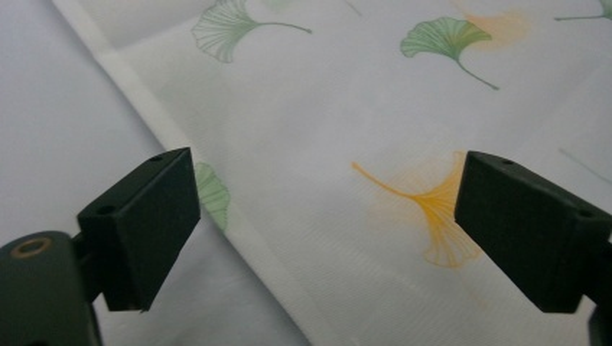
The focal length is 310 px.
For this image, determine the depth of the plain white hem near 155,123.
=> 14.4cm.
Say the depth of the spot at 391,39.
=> 17.8cm.
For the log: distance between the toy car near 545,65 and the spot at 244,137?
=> Not in view.
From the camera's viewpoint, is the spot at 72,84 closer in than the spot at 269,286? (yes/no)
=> No.
